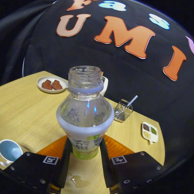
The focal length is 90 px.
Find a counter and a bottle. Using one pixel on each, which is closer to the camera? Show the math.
Counter: at (23, 112), depth ≈ 32.1 cm
Bottle: at (85, 112), depth ≈ 7.7 cm
Compare the depths: 7.7 < 32.1
Closer to the camera: bottle
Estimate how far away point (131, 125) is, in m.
0.43
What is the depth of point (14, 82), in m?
0.48
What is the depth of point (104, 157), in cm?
8.1
